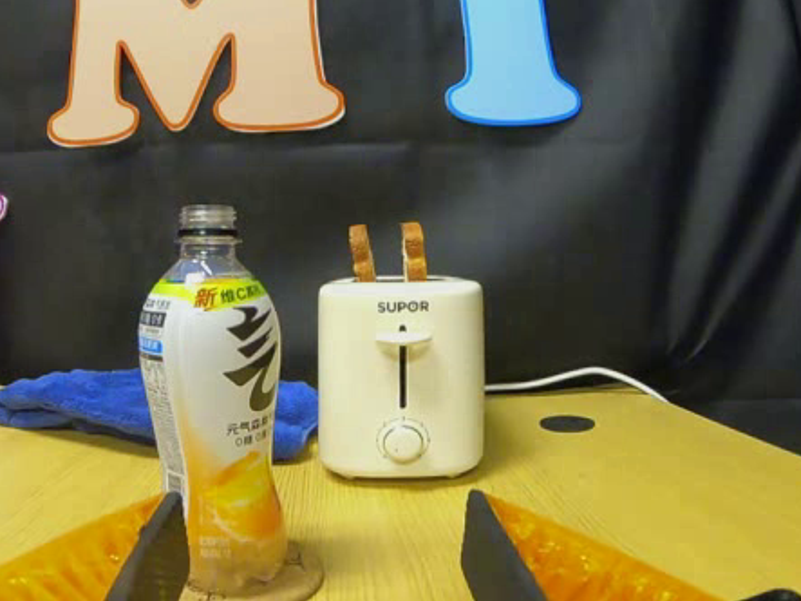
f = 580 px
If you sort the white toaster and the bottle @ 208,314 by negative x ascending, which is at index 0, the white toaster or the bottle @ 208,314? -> The white toaster.
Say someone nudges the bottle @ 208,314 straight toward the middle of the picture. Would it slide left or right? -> Right.
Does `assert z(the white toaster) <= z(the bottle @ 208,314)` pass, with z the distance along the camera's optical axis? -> No.
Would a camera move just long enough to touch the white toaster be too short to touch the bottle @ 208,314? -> No.
